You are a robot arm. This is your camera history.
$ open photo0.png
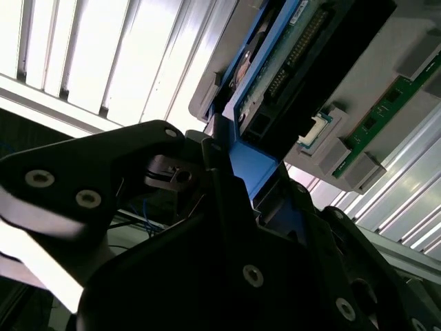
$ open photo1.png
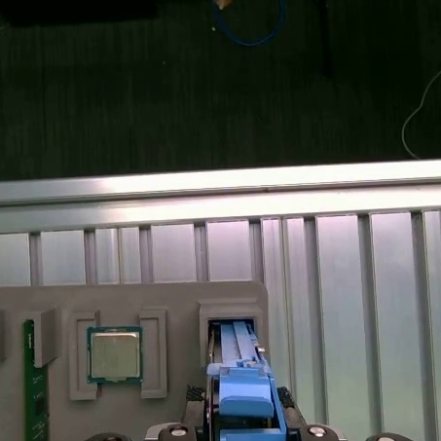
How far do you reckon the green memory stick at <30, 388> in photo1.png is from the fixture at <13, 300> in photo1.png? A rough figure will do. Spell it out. six centimetres
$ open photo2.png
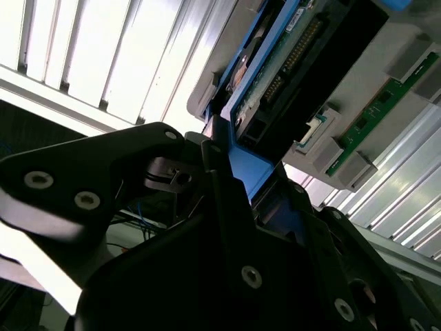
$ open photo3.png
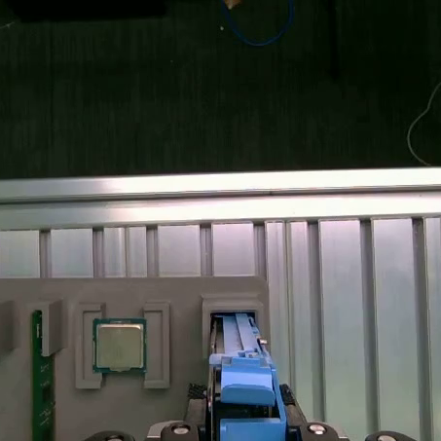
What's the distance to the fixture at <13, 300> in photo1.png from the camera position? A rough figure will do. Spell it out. twenty-six centimetres
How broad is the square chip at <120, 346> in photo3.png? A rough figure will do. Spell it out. four centimetres
